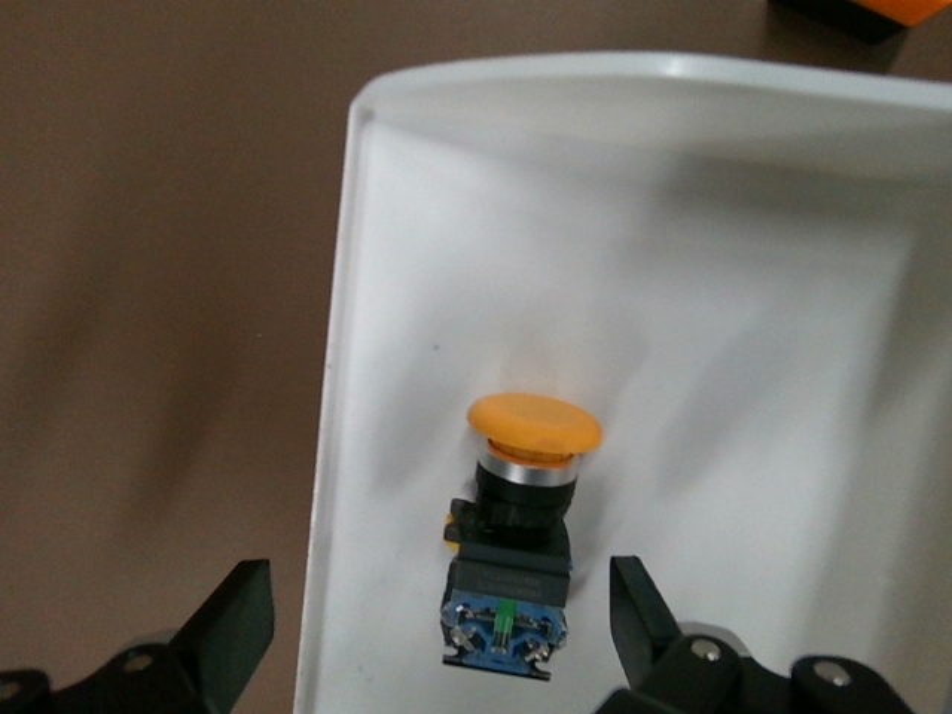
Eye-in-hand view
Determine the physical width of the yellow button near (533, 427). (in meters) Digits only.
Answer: 0.022
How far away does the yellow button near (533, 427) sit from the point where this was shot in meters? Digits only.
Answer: 0.181
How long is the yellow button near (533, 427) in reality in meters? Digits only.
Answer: 0.042
